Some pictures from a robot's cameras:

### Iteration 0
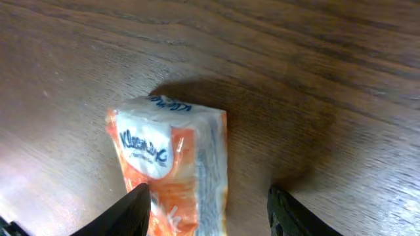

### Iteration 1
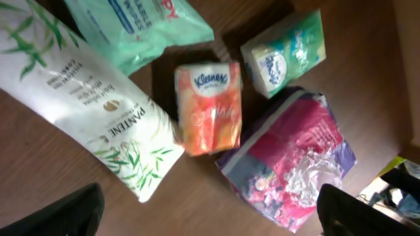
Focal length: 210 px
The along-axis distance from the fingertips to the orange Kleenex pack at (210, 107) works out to 3.6 in.
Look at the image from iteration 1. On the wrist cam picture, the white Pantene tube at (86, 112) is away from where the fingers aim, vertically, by 0.6 in up.
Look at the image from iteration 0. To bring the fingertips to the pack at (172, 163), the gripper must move 0.5 in left, 0.9 in up and 0.3 in back.
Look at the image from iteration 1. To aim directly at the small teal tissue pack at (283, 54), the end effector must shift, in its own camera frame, up.
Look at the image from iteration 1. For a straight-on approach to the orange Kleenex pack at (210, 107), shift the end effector 0.0 in right and 0.2 in up.
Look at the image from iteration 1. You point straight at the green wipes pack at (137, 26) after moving 1.8 in left and 2.7 in up.
